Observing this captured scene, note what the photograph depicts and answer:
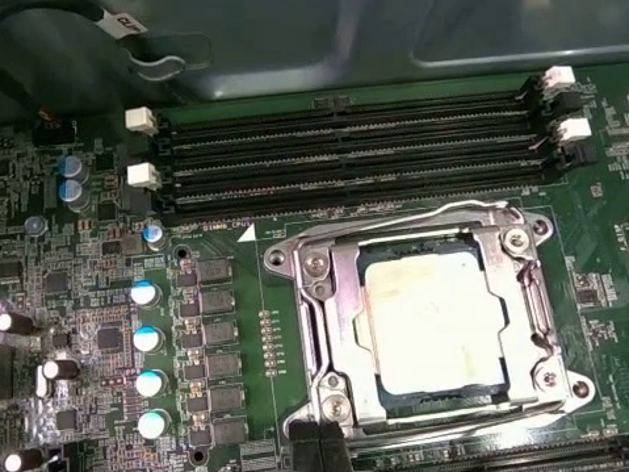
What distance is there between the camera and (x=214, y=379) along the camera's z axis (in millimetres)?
164

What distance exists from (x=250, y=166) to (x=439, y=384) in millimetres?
97

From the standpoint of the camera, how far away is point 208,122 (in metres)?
0.186

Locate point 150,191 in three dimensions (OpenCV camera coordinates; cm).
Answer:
(-5.4, -1.5, 16.8)

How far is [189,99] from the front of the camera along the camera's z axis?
0.193m

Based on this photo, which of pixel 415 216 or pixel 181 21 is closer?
pixel 181 21

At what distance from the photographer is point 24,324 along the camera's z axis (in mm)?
162

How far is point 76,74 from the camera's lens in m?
0.167

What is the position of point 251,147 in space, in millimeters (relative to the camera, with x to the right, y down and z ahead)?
(-23, -31, 186)

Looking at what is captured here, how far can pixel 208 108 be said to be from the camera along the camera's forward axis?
7.55 inches

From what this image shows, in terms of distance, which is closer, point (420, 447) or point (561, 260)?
point (420, 447)

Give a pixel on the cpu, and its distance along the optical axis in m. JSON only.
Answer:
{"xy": [433, 316], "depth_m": 0.170}

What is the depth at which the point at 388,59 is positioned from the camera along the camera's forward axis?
0.189 metres

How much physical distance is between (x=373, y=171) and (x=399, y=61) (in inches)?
1.63

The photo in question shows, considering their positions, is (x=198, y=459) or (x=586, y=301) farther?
(x=586, y=301)

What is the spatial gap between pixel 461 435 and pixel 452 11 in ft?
0.444

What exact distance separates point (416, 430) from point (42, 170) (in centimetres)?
15.6

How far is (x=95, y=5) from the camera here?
0.143 metres
